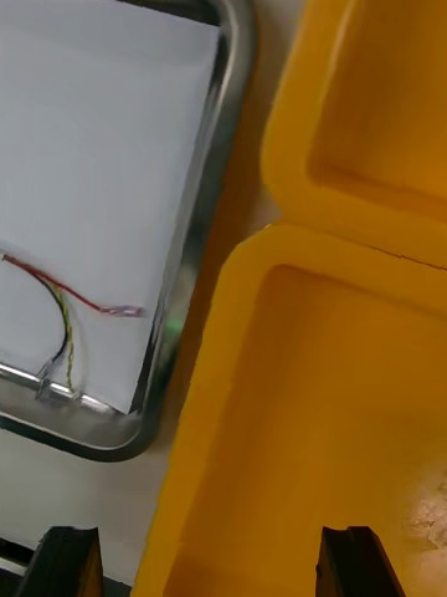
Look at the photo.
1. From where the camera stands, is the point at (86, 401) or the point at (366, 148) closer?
the point at (366, 148)
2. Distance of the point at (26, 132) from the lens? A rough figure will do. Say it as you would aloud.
two hundred fifty-four millimetres
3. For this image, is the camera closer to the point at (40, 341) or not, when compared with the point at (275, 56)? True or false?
false
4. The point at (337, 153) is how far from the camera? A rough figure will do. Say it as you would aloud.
two hundred thirty-two millimetres
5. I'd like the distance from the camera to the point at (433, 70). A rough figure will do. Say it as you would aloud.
two hundred fifteen millimetres
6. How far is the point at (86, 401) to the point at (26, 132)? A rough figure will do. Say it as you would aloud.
one hundred fifty-seven millimetres
